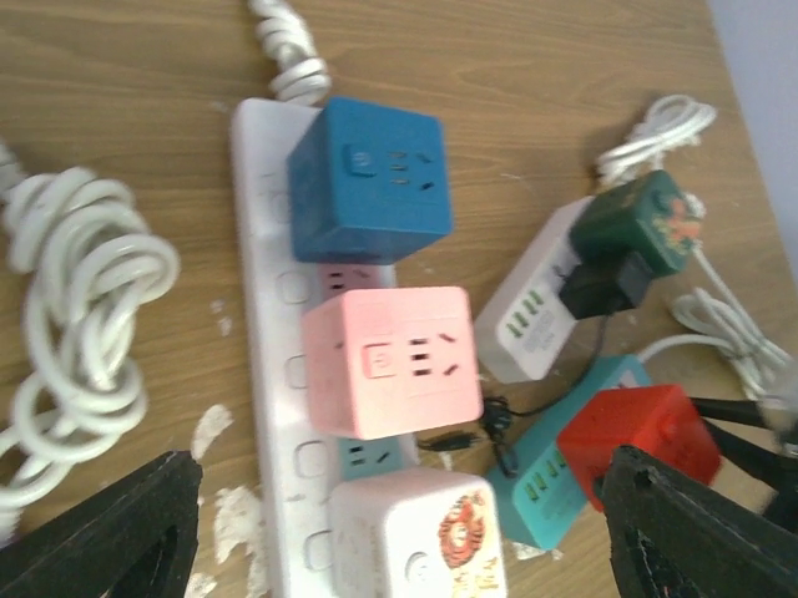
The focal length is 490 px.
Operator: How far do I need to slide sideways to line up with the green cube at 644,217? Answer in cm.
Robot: 15 cm right, more or less.
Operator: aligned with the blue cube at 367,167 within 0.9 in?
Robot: No.
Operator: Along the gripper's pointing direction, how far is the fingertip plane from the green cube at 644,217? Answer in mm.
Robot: 226 mm or so.
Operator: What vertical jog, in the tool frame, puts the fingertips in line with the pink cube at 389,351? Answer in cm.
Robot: Shift 3 cm down.
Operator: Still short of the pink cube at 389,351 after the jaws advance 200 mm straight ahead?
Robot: No.
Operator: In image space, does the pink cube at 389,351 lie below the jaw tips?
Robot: No.
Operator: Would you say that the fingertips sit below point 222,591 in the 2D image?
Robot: No.
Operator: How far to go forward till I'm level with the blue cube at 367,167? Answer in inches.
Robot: 6 in along the approach axis.
